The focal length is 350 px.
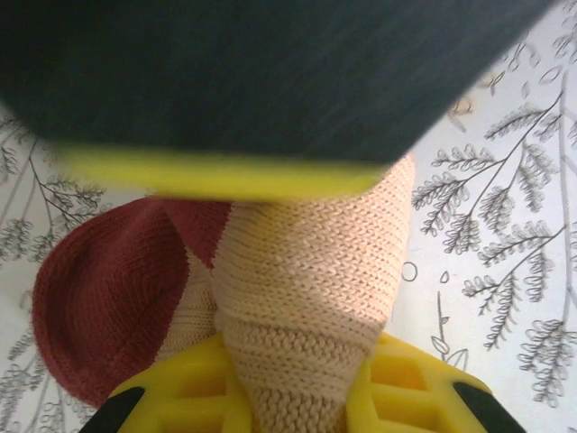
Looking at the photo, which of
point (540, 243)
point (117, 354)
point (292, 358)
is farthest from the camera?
point (540, 243)

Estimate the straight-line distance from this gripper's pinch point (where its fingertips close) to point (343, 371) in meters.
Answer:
0.037

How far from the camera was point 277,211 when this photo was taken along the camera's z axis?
0.220 feet

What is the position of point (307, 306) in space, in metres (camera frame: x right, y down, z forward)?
(0.003, 0.015, 0.060)

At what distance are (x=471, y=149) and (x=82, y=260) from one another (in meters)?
0.136

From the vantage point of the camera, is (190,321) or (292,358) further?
(190,321)

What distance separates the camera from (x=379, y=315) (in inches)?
2.56

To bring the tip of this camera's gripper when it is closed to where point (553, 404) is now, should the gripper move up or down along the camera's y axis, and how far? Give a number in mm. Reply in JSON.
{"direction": "down", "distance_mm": 21}

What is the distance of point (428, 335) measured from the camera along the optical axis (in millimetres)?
111

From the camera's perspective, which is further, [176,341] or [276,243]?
[176,341]

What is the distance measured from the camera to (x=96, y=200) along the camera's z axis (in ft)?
0.426

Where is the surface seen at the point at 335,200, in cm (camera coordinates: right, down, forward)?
(0.8, -0.3, 6.6)

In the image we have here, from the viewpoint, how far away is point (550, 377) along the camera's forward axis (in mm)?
105

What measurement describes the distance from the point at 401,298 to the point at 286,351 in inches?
2.67

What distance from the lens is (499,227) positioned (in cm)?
12.0

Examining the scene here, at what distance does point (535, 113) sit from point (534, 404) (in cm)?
10.3

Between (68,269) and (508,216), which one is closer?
(68,269)

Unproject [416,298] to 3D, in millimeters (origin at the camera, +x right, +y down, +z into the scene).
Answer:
(41, 26, 114)

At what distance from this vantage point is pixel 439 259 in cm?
11.8

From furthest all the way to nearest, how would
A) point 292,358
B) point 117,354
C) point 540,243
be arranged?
point 540,243 → point 117,354 → point 292,358

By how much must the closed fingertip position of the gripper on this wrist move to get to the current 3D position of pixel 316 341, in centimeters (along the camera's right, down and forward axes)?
(0.2, -1.4, -3.5)

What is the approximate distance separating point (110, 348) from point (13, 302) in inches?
2.01

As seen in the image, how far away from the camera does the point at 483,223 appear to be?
0.397 ft

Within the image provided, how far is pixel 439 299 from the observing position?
0.114 m

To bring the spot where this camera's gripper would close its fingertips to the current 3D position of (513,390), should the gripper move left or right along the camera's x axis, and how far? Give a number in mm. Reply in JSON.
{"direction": "right", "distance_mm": 65}

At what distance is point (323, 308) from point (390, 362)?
0.023 metres
